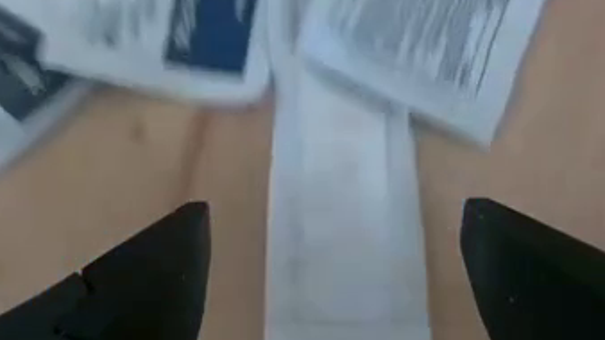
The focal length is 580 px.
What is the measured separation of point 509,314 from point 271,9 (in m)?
0.078

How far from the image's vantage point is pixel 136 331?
0.069 m

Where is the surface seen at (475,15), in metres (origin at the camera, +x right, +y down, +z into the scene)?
(0.040, -0.036, 0.133)

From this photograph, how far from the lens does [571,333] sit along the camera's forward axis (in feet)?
0.248

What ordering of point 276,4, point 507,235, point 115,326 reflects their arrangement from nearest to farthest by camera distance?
point 115,326
point 507,235
point 276,4

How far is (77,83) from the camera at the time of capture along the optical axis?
127 mm

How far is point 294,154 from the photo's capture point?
131 mm

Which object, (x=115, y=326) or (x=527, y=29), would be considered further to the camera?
(x=527, y=29)

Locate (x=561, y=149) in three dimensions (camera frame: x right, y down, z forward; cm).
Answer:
(5.9, -0.5, 13.4)

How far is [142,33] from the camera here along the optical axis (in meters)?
0.125

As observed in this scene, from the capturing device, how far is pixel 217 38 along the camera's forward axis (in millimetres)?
128

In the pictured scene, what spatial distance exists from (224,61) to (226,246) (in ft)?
0.136

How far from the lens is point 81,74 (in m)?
0.126

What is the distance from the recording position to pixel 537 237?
89 mm

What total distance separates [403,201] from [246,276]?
39 millimetres

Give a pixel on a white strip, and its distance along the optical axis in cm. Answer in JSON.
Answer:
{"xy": [342, 233], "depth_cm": 13.1}

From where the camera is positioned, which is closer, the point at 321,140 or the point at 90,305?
the point at 90,305

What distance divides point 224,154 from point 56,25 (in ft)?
0.154
